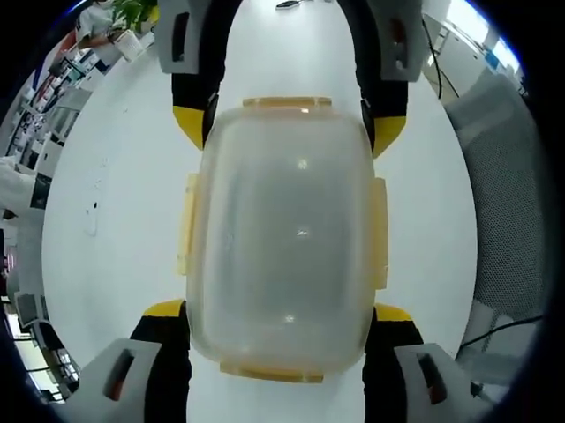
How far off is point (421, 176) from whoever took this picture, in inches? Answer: 6.5 in
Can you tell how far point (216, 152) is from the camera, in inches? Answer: 5.2 in
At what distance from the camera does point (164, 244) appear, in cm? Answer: 17.8 cm
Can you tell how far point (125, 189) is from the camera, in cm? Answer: 20.1 cm
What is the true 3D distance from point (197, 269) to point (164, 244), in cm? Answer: 9.4 cm
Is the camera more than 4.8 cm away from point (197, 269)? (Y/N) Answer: Y
